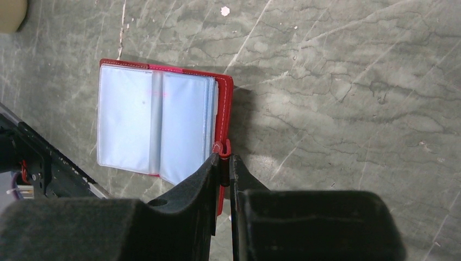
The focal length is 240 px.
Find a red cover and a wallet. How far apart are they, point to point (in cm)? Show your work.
Red cover: pixel (221, 147), depth ≈ 16.9 cm
Wallet: pixel (163, 111), depth ≈ 18.3 cm
Gap in the image plane ≈ 5.3 cm
Depth gap = 18.3 - 16.9 = 1.4 cm
Distance = √(gap in the image plane² + depth gap²) = √(5.3² + 1.4²) = 5.5 cm
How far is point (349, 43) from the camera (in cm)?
13.4
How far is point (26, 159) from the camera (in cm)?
37.9
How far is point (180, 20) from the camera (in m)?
0.193
